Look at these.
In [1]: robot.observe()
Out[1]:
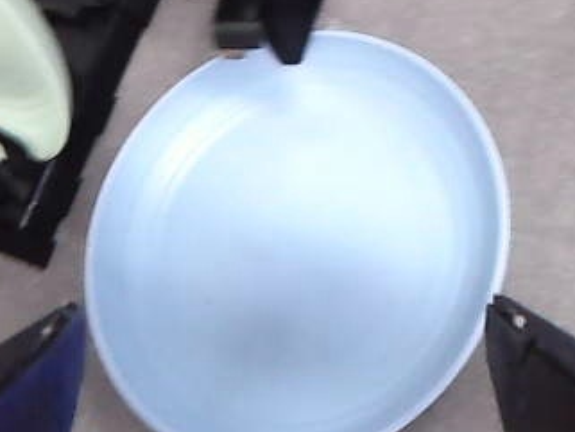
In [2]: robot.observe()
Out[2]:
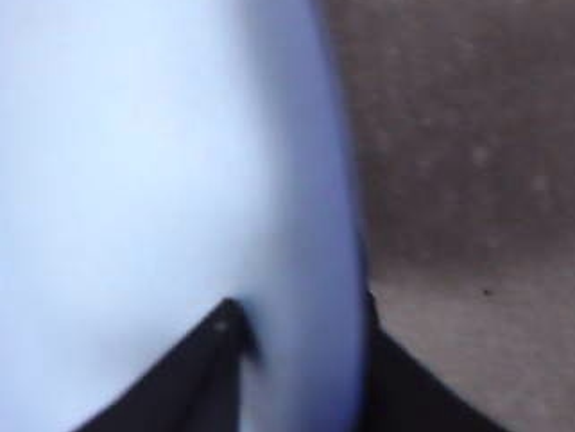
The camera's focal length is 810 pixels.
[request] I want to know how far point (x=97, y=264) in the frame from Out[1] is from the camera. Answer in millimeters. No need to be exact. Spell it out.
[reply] four hundred five millimetres
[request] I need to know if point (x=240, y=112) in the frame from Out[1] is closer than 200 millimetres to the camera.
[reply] no
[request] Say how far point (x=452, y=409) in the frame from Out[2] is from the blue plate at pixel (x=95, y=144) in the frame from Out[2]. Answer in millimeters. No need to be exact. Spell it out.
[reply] one hundred six millimetres
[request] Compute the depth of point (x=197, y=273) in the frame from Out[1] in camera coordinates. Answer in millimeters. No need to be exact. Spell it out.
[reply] four hundred one millimetres
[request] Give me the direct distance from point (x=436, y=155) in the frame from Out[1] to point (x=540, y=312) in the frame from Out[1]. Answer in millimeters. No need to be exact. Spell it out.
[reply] eighty millimetres
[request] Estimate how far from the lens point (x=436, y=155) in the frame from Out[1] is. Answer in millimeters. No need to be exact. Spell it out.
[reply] three hundred fifty-nine millimetres
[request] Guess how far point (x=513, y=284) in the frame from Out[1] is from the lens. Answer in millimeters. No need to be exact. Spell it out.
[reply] three hundred forty-three millimetres
